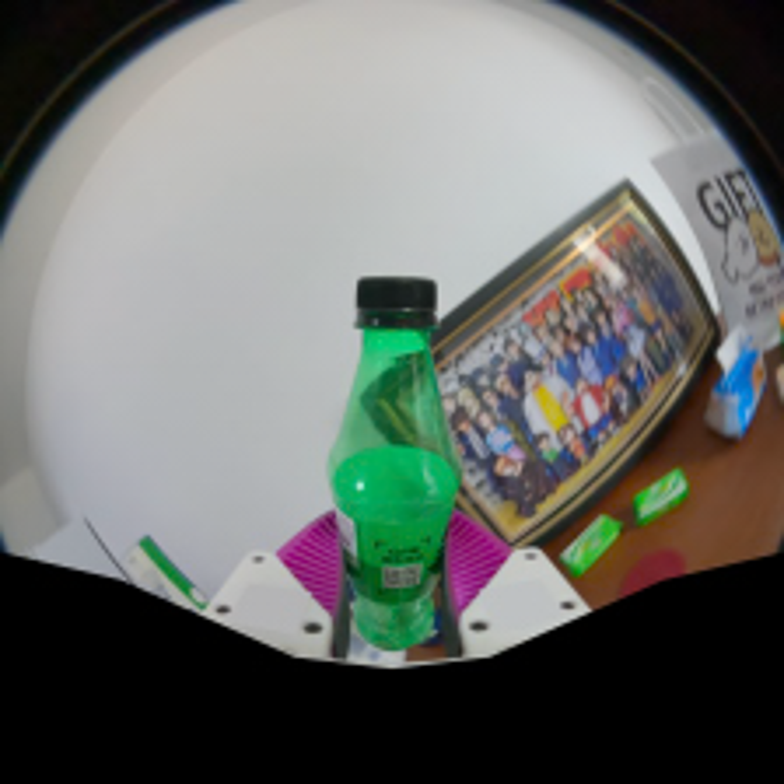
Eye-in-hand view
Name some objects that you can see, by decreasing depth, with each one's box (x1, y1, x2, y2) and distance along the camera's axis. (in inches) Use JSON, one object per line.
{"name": "framed group photo", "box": [434, 182, 718, 546], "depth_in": 14.7}
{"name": "green small packet", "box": [560, 514, 623, 578], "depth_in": 11.5}

